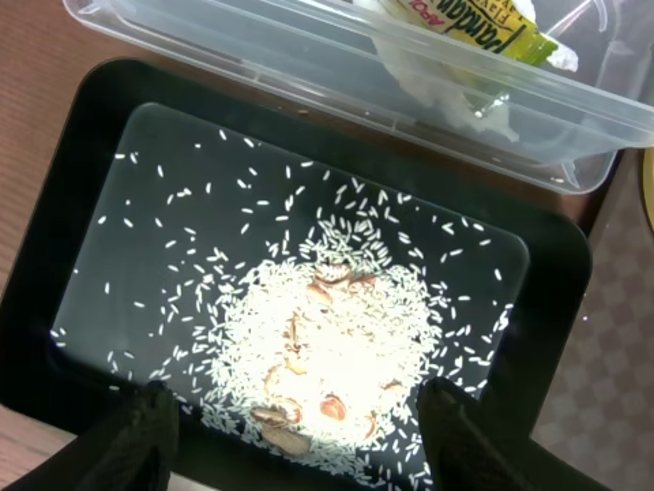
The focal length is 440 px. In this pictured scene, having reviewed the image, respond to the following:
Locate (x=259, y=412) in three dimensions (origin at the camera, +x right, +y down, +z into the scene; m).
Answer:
(-0.039, 0.096, 0.253)

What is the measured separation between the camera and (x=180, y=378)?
251 millimetres

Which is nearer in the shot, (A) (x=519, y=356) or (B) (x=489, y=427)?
(B) (x=489, y=427)

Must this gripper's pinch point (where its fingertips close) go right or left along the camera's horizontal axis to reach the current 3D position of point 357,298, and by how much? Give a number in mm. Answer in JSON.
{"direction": "right", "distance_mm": 25}

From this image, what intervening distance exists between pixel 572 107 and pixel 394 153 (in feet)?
0.296

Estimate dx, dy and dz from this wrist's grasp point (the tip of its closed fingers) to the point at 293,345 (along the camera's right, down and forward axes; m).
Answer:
(-0.011, 0.024, 0.159)

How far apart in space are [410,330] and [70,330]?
0.199m

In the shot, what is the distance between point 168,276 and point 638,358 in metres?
0.276

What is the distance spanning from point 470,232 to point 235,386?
16.2 centimetres

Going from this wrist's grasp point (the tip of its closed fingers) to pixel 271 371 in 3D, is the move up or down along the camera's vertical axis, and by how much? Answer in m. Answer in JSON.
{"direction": "down", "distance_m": 0.039}

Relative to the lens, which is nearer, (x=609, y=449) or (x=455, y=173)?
(x=455, y=173)

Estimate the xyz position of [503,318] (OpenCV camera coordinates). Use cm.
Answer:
(10.1, 4.2, 26.3)

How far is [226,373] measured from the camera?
0.827 feet

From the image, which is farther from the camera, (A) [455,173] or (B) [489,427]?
(A) [455,173]

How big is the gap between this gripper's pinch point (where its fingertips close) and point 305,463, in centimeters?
18.4

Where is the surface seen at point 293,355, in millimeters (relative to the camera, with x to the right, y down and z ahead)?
(-20, 63, 253)

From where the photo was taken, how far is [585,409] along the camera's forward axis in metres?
0.266

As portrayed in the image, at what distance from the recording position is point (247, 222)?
25.3 centimetres

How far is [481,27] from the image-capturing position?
21.8 cm

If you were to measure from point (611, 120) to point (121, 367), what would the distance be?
265 mm

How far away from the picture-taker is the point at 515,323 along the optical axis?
262mm

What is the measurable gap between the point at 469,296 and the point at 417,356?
0.150 feet

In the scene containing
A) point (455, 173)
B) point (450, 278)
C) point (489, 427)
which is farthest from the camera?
point (450, 278)

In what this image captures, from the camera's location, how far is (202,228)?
25.2cm

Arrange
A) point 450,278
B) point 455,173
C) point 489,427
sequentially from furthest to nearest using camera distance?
point 450,278 > point 455,173 > point 489,427

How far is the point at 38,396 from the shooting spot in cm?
22.4

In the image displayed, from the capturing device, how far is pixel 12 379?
21.8 cm
